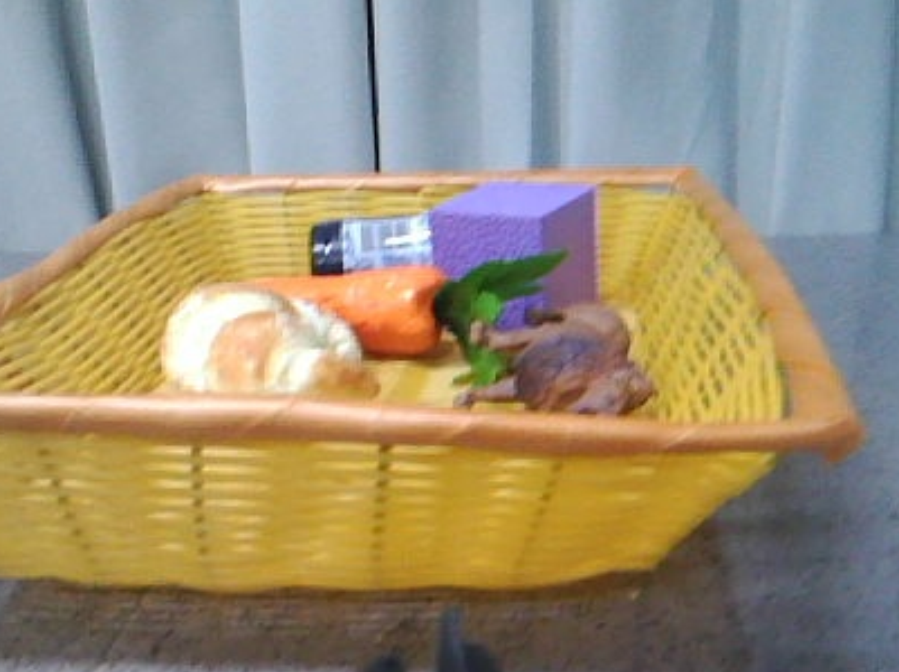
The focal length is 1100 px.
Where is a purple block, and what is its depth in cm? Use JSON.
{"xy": [503, 220], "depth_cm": 49.9}
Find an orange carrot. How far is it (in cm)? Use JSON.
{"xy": [384, 303], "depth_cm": 49.3}
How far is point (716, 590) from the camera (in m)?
0.323
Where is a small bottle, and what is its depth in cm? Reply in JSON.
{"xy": [395, 238], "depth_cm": 55.6}
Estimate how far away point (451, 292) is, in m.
0.483
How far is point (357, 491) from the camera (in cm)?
26.5
